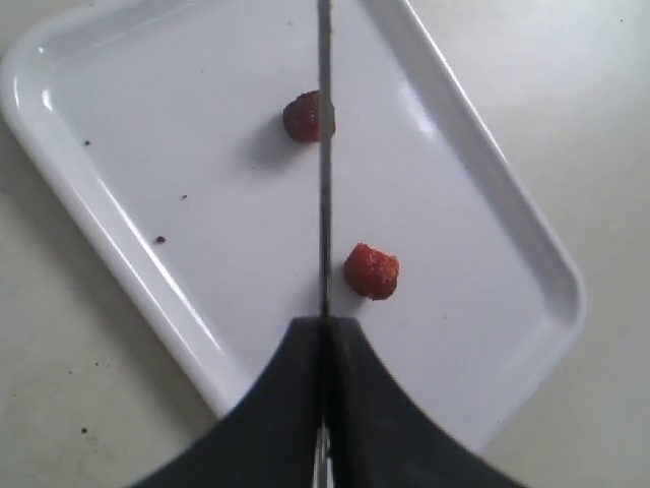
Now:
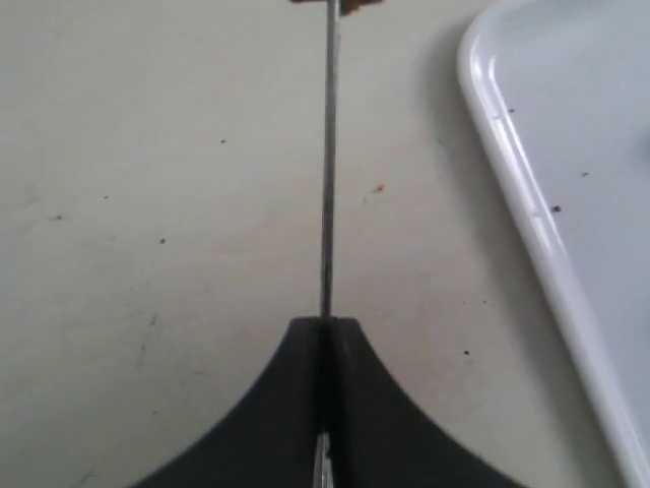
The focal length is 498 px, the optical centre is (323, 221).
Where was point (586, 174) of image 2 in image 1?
[185, 196]
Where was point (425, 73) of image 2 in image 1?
out of view
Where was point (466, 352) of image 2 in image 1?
[84, 430]
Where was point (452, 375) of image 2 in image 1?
[71, 463]
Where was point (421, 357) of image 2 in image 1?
[25, 454]
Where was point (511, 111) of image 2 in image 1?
[86, 143]
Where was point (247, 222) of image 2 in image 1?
out of view
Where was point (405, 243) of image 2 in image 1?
out of view
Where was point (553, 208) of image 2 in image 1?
[154, 240]
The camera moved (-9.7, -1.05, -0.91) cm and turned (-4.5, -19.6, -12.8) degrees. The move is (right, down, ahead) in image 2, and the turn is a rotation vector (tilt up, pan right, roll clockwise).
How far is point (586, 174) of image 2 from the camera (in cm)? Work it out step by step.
Same point in image 1: (185, 196)
Lens distortion: small
Without the rotation = (185, 196) rotated by (4.5, 19.6, 12.8) degrees = (370, 147)
Disparity in x = 370 - 586 = -216 px
Pixels from centre = 370 - 323 = 47 px
Depth = (focal length × move right - pixels from centre × move ahead) / disparity = (498 × (-9.7) - 47 × (-0.91)) / (-216) = (-4830.6 - (-42.77)) / (-216) = -4787.83 / (-216) = 22.2 cm
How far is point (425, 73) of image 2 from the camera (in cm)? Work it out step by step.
Same point in image 1: out of view, so can't triangulate
Estimated depth ≈ 22.6 cm
